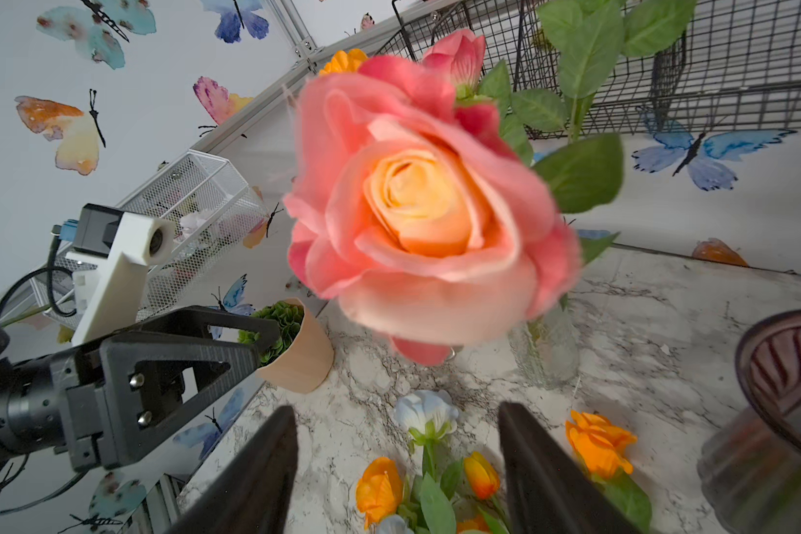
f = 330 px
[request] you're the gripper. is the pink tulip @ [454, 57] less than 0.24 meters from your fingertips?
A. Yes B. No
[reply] B.
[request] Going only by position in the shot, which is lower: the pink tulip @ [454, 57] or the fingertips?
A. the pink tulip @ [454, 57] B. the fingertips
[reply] B.
